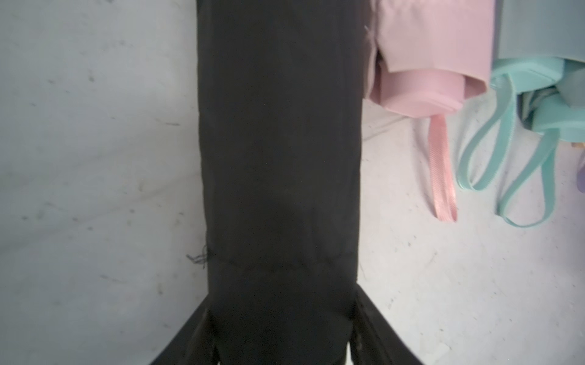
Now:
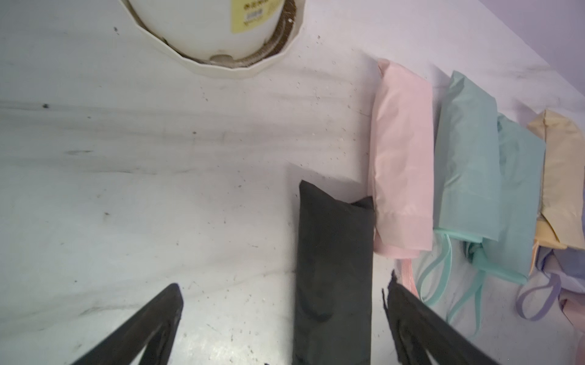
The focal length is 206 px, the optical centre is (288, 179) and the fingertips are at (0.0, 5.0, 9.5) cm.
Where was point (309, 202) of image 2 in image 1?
out of view
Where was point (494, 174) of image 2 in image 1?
out of view
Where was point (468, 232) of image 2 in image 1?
[550, 57]
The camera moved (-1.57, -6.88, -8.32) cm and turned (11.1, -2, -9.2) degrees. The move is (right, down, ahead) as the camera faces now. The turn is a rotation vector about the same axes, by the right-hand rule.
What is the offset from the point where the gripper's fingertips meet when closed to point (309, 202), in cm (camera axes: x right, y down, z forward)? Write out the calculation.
Same point in image 1: out of view, so can't triangulate
Estimated depth ≈ 17.0 cm
Right of the camera ≈ 1.8 cm
Down from the camera ≈ 1.7 cm
Offset = (right, down, depth) − fingertips = (1.8, 1.7, 17.0) − (0.0, 5.0, 9.5) = (1.8, -3.3, 7.5) cm
Between the fingers? no
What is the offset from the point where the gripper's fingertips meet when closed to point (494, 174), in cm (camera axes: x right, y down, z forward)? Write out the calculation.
Same point in image 1: out of view, so can't triangulate
Estimated depth ≈ 21.9 cm
Right of the camera ≈ 22.1 cm
Down from the camera ≈ -0.5 cm
Offset = (right, down, depth) − fingertips = (22.1, -0.5, 21.9) − (0.0, 5.0, 9.5) = (22.1, -5.5, 12.4) cm
Between the fingers? no
